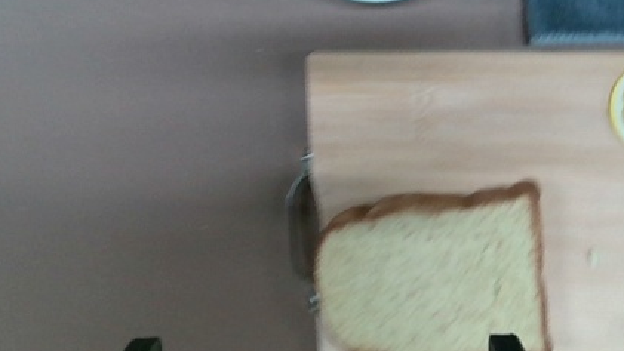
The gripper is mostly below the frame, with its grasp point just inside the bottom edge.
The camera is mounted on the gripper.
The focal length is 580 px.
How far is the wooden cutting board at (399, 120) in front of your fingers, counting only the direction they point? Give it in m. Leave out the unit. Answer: 0.190
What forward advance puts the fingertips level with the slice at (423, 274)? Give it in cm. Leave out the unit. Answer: 18.6
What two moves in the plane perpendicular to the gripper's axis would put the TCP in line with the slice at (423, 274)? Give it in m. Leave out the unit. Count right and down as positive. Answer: +0.049, +0.047
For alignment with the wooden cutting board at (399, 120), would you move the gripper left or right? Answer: right
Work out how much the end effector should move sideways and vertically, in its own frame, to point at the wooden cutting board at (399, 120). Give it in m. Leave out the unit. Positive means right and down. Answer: +0.033, -0.048
